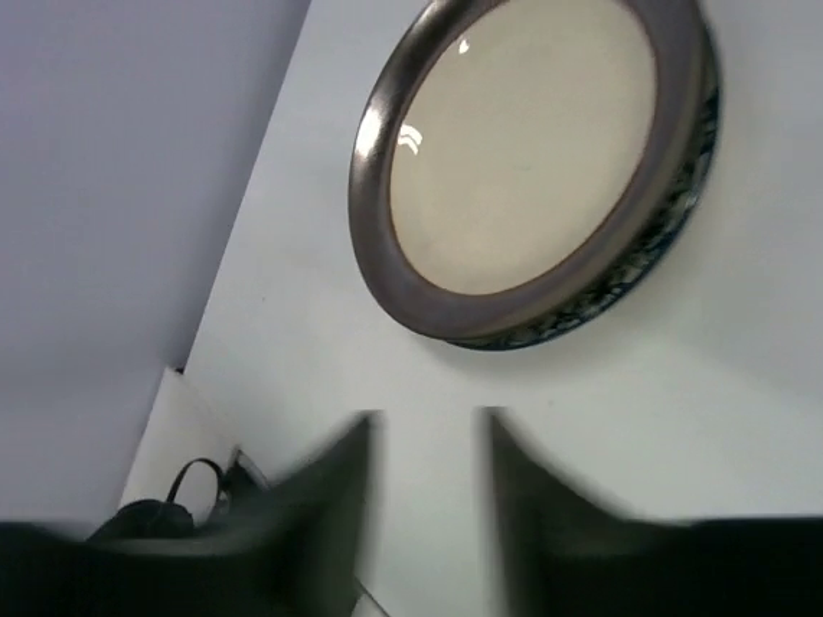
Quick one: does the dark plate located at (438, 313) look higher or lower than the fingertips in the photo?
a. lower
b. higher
b. higher
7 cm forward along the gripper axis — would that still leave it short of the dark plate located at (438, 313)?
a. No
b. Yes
b. Yes
